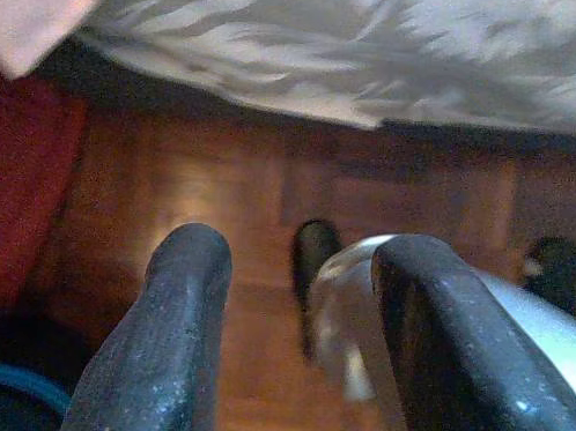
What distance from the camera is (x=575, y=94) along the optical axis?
35.2 cm

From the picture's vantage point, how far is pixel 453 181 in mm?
658

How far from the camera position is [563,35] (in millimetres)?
279

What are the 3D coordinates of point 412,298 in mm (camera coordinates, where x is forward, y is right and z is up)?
(80, 21, -14)

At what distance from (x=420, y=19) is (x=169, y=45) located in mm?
164

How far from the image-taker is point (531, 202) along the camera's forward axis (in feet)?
2.17

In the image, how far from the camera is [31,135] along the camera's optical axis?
52.6cm

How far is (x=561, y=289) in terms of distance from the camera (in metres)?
0.66

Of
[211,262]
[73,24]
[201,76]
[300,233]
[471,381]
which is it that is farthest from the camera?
[300,233]

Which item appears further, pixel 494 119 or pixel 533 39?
pixel 494 119

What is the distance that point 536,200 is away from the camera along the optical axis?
65.9 cm

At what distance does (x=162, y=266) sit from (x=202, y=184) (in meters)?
0.59

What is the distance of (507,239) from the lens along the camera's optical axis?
0.67 meters

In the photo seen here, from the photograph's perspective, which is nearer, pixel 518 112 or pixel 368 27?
pixel 368 27

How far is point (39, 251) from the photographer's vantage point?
26.13 inches

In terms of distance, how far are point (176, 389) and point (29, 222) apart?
1.956ft

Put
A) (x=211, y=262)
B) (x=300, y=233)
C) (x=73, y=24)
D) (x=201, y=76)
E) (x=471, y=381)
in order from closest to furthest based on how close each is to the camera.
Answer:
(x=471, y=381) < (x=211, y=262) < (x=73, y=24) < (x=201, y=76) < (x=300, y=233)

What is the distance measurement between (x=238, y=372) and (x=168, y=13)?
0.53 meters

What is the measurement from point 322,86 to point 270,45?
0.258ft

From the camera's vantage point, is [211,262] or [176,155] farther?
[176,155]

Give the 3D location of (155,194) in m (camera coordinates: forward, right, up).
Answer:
(0.661, -0.188, 0.029)

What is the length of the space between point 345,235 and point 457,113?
0.918ft

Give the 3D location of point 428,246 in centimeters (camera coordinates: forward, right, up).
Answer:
(8.8, 2.6, -0.6)
